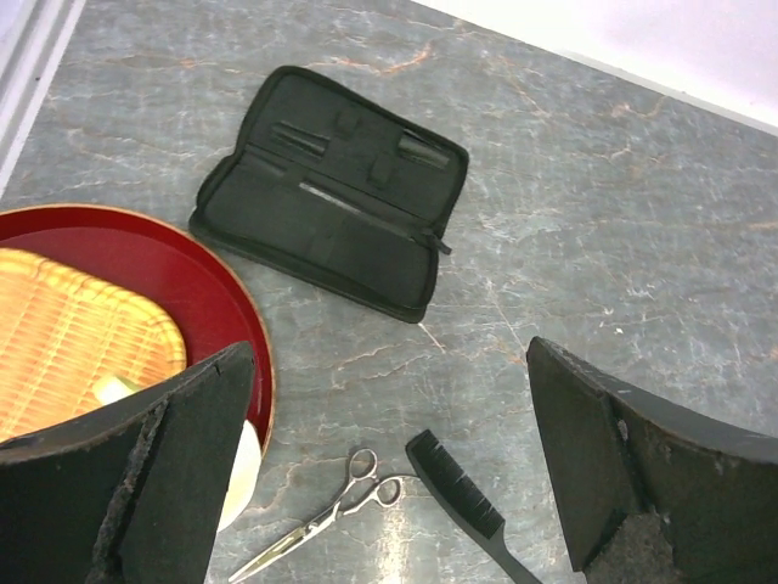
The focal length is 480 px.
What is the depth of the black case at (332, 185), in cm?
46.3
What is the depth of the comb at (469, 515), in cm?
42.9
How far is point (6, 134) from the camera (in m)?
0.403
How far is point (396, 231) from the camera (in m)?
0.468
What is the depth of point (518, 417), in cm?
46.4
